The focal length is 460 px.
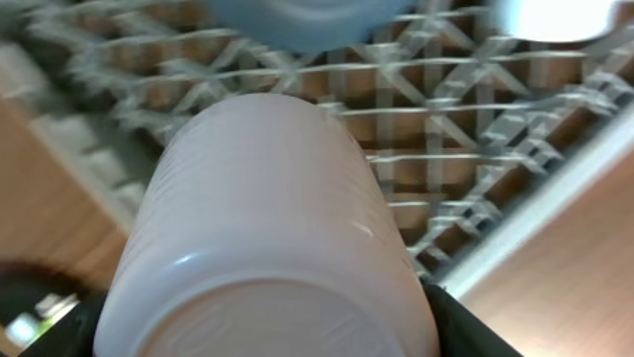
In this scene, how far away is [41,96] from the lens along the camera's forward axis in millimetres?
360

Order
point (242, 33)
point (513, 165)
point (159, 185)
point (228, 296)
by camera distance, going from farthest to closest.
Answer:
point (513, 165), point (242, 33), point (159, 185), point (228, 296)

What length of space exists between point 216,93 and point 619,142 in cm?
31.2

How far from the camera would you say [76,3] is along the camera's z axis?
412mm

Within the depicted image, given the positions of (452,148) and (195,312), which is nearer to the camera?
(195,312)

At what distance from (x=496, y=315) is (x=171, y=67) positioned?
350 mm

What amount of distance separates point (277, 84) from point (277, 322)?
33.8 cm

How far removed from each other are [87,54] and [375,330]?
0.436 metres

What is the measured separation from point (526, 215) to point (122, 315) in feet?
1.116

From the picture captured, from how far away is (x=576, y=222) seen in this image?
0.382 metres

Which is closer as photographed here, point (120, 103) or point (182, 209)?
point (182, 209)

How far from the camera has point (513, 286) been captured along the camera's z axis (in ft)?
1.285

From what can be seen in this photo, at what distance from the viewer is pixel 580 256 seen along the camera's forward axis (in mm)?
384

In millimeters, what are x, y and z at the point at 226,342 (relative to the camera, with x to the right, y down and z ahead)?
(-14, 25, 72)

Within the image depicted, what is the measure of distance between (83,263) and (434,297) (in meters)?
0.444

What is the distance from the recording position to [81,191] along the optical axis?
445mm

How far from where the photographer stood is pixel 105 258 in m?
0.446

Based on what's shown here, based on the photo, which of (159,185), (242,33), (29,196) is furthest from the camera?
(29,196)

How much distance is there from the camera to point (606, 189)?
0.377 metres

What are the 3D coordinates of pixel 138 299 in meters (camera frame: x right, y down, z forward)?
(-0.028, 0.019, 0.070)

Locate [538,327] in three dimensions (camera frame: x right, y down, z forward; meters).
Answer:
(0.175, 0.119, 0.391)

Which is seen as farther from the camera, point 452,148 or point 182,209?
point 452,148

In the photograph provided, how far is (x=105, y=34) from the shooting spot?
1.356 ft
